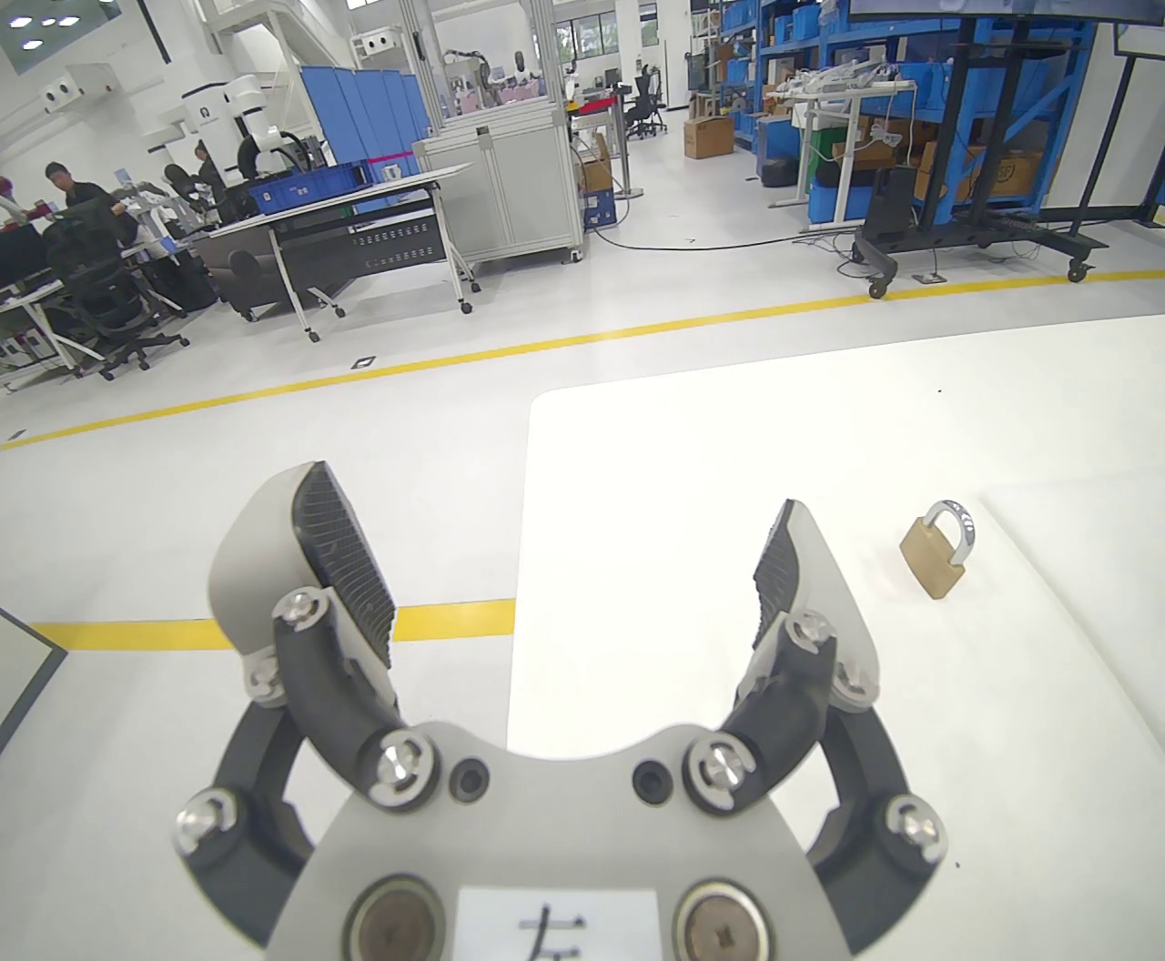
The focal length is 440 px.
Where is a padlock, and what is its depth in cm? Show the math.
Position in the image: (937, 549)
Endpoints: (913, 573), (972, 520)
Span in the image = sqrt((972 - 913)^2 + (573 - 520)^2) = 79 px
Real span: about 5.1 cm
Distance from the camera = focal length * real span / span in the image = 440 * 5.1 / 79 = 28.4 cm
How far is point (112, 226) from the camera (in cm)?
283.3
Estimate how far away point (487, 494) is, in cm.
140.7
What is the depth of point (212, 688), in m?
1.085
